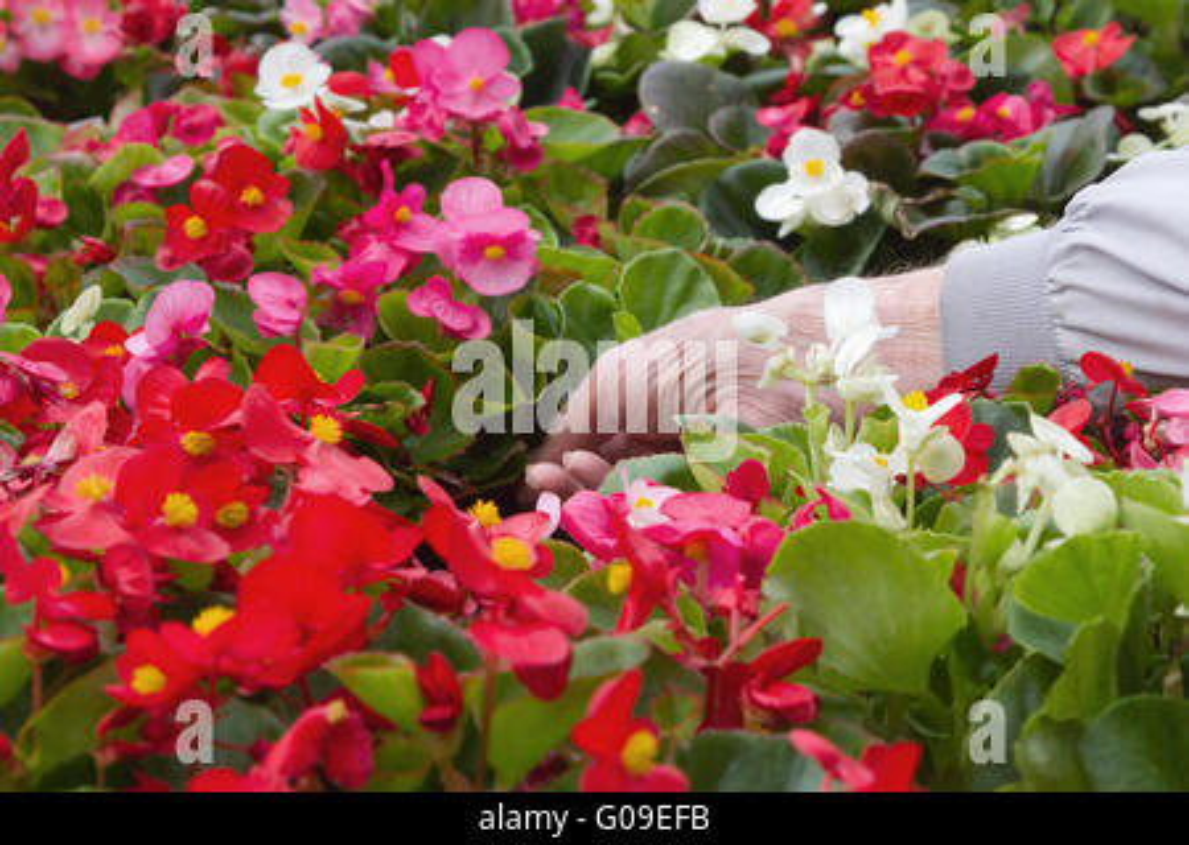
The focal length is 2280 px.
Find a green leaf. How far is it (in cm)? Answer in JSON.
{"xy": [867, 603], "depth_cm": 78.5}
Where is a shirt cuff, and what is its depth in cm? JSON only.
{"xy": [1000, 307], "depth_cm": 112.7}
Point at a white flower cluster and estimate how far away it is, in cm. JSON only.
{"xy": [815, 186], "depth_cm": 131.0}
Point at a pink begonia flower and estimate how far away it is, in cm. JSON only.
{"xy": [167, 331], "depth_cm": 101.0}
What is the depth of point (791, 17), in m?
1.64
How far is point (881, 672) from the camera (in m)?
0.79
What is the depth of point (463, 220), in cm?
115.8
